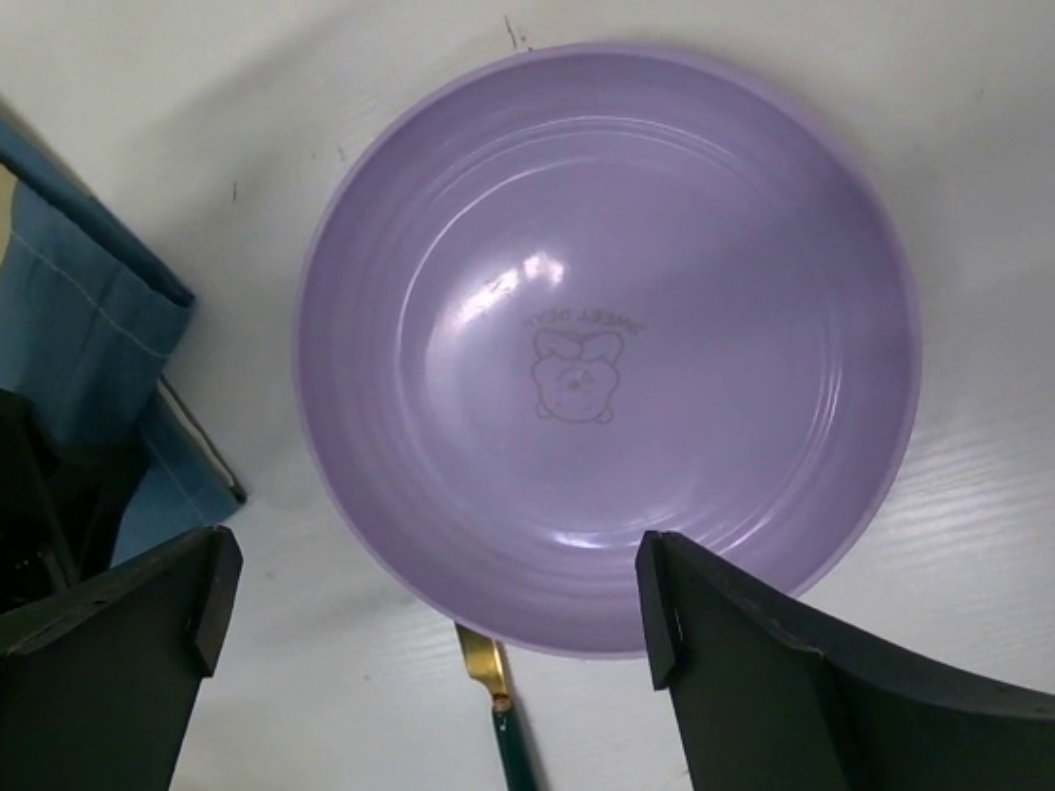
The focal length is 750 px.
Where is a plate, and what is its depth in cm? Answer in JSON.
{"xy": [609, 299], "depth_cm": 25.0}
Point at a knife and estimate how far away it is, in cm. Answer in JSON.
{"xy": [481, 655], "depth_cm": 30.9}
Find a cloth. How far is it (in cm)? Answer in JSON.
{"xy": [31, 295], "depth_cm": 31.0}
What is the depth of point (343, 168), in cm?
26.5
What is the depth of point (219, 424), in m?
0.31
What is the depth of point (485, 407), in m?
0.27
